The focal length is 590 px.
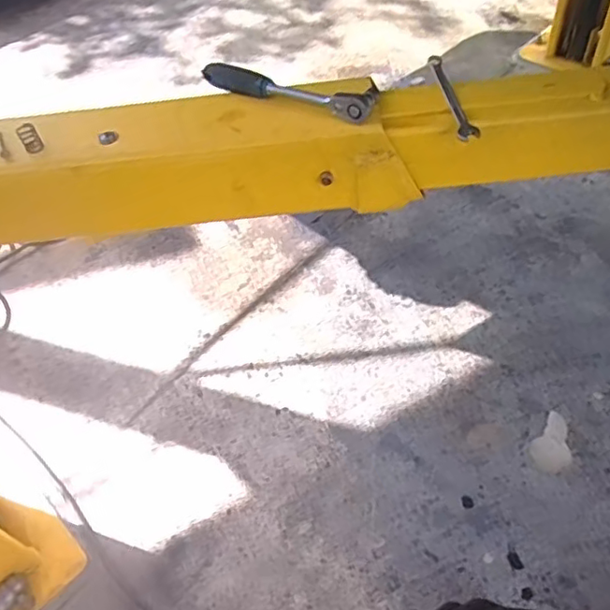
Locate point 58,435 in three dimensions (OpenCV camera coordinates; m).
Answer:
(-0.715, 0.379, 1.703)

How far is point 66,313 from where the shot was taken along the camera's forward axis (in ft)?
6.474

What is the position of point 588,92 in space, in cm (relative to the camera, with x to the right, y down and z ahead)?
(27.9, -21.0, 57.8)

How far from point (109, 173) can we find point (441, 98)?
1.101ft

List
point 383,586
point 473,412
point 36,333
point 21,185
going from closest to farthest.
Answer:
point 21,185 → point 383,586 → point 473,412 → point 36,333

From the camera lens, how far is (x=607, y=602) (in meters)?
1.331

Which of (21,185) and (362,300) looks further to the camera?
(362,300)

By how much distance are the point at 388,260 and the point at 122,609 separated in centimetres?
130.9

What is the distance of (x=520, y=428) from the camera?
1.624 metres

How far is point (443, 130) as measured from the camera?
22.57 inches

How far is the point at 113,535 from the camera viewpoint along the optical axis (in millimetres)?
1511

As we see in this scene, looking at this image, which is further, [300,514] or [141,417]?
[141,417]

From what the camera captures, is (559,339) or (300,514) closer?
(300,514)

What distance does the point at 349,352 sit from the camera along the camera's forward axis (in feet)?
5.956

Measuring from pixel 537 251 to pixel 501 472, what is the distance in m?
0.829

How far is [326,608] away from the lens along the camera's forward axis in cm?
138.4

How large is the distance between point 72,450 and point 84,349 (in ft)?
1.125

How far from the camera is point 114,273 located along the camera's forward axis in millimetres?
2082

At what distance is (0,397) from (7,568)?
1.794ft

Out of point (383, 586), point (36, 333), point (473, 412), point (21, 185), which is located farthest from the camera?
point (36, 333)

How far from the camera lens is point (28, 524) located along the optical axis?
1521 mm

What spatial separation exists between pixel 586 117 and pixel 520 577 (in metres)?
1.187

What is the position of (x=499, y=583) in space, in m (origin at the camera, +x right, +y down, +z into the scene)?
(0.457, 0.655, 1.380)
